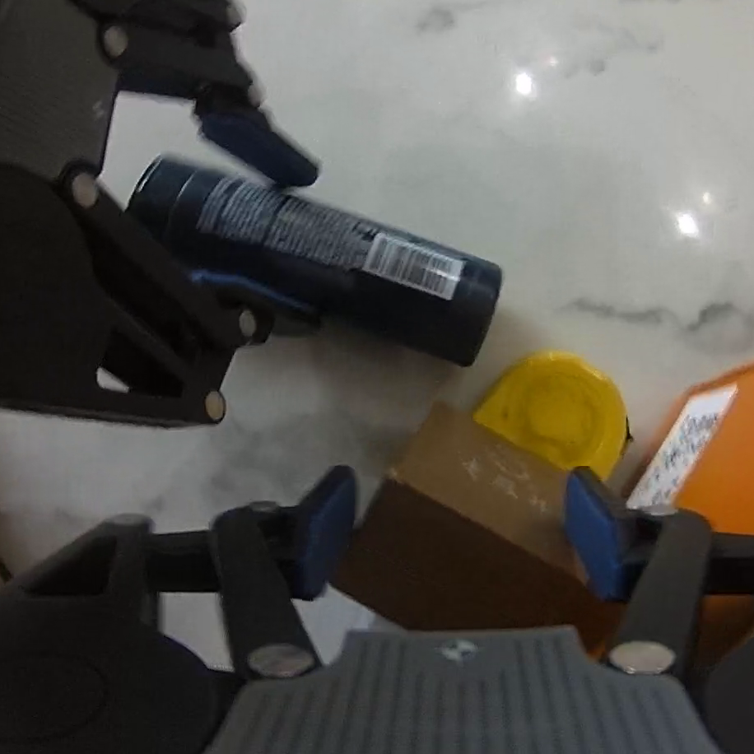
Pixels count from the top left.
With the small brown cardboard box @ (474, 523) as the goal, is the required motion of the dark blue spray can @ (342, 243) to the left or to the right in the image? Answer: right
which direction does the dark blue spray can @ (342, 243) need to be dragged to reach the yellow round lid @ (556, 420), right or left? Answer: right
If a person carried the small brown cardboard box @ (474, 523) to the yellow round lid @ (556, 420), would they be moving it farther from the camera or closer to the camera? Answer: farther
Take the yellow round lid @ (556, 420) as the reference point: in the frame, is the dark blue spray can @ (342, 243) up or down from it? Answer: up
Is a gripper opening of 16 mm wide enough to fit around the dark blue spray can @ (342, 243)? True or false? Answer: false
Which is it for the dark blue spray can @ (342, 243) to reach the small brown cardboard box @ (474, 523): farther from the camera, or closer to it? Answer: closer
